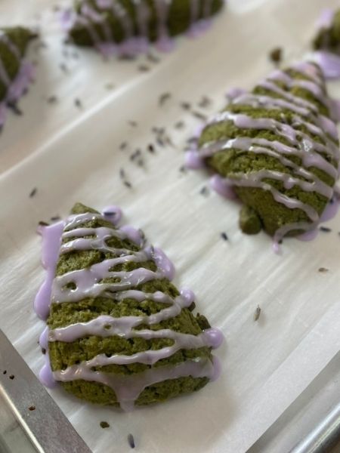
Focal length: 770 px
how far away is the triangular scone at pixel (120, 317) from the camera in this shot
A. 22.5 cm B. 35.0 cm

B.

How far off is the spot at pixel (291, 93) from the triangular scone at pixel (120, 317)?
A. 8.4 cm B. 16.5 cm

B.

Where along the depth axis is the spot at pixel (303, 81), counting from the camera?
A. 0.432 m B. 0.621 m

A.

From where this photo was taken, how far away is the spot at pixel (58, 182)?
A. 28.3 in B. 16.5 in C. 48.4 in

B.

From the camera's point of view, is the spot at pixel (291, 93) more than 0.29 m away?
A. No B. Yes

B.

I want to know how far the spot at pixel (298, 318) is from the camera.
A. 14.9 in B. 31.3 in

A.

